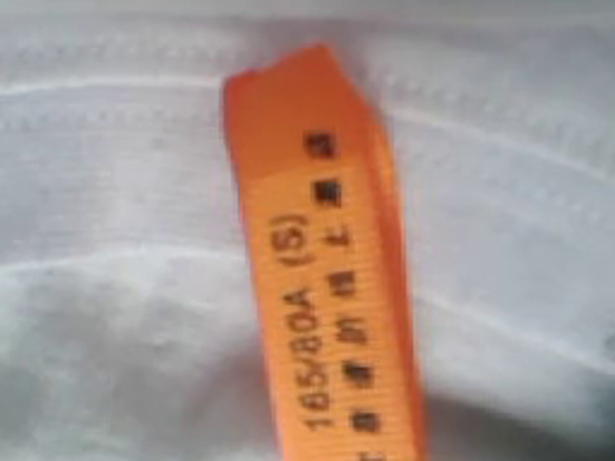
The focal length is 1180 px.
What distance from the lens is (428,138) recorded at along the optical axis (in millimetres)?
112

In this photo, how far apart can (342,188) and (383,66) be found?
14mm

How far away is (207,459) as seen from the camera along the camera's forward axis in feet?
0.399

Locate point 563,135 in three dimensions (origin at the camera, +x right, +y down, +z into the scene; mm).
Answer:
(24, -9, 112)

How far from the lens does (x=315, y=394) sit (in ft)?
0.369

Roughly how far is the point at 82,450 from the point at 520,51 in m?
0.059

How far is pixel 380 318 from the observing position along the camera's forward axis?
0.355ft

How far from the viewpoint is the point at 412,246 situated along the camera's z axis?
0.377 feet

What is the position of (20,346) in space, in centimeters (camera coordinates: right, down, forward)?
(-2.9, 1.2, 12.0)

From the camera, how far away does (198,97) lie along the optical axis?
4.42 inches

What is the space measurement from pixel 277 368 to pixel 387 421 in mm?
11

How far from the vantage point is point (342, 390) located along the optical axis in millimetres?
112

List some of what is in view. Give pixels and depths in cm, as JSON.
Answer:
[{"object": "orange tag", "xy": [327, 291], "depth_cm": 10.8}]

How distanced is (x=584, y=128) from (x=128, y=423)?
54mm

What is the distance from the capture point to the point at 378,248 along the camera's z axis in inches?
4.18
